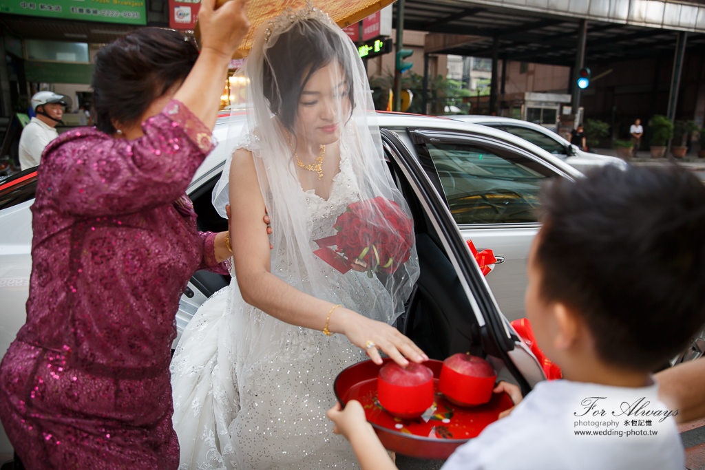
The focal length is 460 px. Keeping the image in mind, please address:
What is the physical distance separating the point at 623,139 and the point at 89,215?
94.7 ft

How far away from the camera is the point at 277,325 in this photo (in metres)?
1.60

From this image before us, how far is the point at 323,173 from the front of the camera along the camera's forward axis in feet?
5.68

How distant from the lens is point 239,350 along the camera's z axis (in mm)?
1644

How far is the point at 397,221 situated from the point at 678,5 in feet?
65.7

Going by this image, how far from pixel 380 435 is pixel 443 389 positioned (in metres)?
0.20

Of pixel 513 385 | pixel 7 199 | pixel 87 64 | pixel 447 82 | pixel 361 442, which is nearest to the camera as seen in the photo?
pixel 361 442

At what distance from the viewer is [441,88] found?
1838 cm

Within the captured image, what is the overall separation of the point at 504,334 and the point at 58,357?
3.40 ft

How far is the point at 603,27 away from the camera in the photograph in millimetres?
16875

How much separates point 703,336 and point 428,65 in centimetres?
2307

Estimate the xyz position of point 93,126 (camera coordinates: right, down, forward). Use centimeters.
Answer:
(-59, -25, 105)

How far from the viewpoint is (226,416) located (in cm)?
167

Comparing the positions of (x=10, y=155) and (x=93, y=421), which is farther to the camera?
(x=10, y=155)

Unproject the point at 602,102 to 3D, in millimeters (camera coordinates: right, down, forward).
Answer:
(14669, -7789, 26812)

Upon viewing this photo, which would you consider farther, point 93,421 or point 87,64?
point 87,64

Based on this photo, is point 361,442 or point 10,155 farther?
point 10,155

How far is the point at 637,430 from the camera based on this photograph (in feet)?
2.54

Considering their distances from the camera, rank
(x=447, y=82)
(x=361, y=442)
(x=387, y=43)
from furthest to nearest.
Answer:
(x=447, y=82), (x=387, y=43), (x=361, y=442)

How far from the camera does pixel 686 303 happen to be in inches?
28.0

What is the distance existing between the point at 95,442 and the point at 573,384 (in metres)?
0.98

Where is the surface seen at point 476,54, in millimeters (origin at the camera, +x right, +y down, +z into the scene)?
(5876, -8610, 21750)

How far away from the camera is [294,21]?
4.83 feet
